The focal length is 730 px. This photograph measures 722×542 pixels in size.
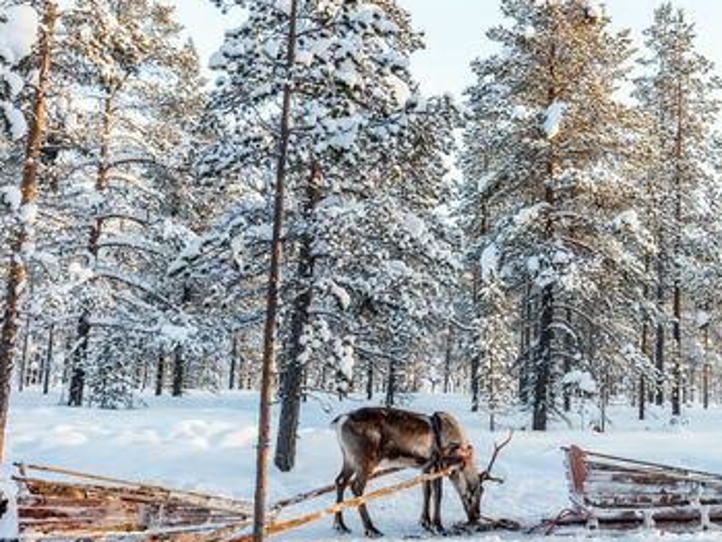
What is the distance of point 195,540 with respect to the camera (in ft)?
33.3

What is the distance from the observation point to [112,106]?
84.7ft

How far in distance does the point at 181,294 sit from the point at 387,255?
63.5ft

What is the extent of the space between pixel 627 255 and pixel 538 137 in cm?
450

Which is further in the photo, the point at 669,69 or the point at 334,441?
the point at 669,69

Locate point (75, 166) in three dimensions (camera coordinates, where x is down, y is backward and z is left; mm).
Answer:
(-2010, -14657, 5321)

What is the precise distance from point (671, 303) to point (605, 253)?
50.7 ft

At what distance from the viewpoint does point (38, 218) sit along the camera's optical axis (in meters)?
14.2

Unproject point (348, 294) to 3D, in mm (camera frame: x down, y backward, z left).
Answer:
(501, -16133, 205)

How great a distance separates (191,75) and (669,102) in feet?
70.4

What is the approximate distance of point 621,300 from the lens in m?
23.0

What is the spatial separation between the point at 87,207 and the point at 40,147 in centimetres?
178

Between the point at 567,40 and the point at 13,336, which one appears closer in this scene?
the point at 13,336

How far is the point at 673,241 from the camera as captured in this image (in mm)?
30041

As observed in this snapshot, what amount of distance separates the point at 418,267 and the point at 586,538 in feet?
27.2

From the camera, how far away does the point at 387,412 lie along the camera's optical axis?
12187 millimetres

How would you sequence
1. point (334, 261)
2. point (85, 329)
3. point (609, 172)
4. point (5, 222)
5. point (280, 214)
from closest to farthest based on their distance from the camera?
point (280, 214) < point (5, 222) < point (334, 261) < point (609, 172) < point (85, 329)

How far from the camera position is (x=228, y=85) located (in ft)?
32.3

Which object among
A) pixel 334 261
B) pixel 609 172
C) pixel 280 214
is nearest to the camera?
pixel 280 214

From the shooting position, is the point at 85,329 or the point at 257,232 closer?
the point at 257,232

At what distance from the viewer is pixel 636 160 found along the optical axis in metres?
21.4

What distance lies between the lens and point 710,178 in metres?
30.2

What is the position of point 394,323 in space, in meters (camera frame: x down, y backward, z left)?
(1.24, -17.51, -0.85)
